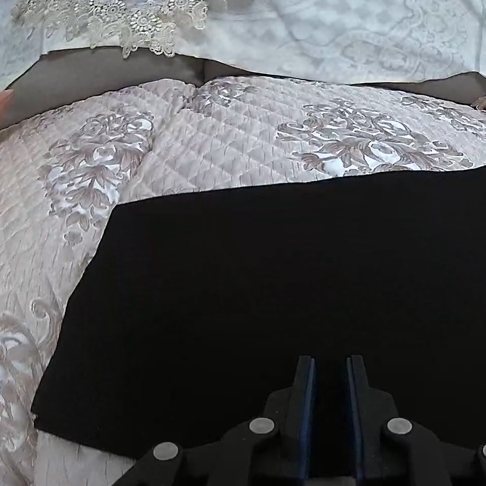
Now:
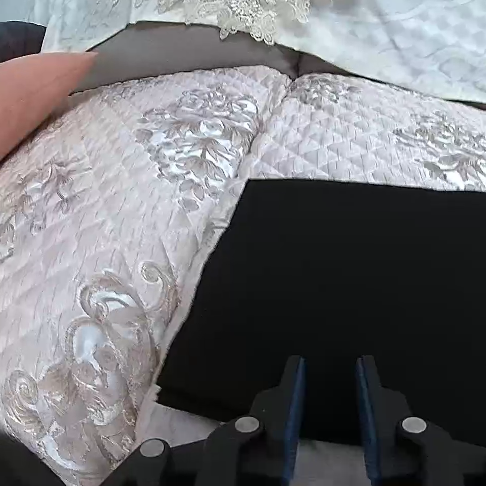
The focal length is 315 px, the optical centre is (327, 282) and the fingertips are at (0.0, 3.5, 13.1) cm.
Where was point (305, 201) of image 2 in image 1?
[166, 217]
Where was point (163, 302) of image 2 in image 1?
[51, 335]
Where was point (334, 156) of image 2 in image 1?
[206, 164]
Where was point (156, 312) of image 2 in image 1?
[46, 345]
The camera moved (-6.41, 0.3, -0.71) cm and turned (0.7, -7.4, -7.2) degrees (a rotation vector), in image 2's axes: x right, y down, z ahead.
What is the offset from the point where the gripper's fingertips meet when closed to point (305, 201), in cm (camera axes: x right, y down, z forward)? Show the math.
Match in image 1: (166, 217)
Lens distortion: too large to triangulate
Depth by eye ≈ 20.2 cm
Right of the camera = (x - centre x) · depth / focal length = (305 - 327) · 20.2 / 315 = -1.4 cm
Down from the camera = (y - centre y) · depth / focal length = (201 - 282) · 20.2 / 315 = -5.2 cm
From the fingertips = (right, down, depth) - fingertips = (-1.4, -5.2, 20.2) - (0.0, 3.5, 13.1) = (-1.4, -8.7, 7.1) cm
Between the fingers? no
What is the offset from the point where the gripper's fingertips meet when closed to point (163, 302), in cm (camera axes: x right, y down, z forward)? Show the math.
Match in image 1: (51, 335)
Lens distortion: too large to triangulate
Depth by eye ≈ 17.2 cm
Right of the camera ≈ -10.0 cm
Down from the camera ≈ 1.2 cm
From the fingertips = (right, down, depth) - fingertips = (-10.0, 1.2, 17.2) - (0.0, 3.5, 13.1) = (-10.0, -2.3, 4.1) cm
Between the fingers? no
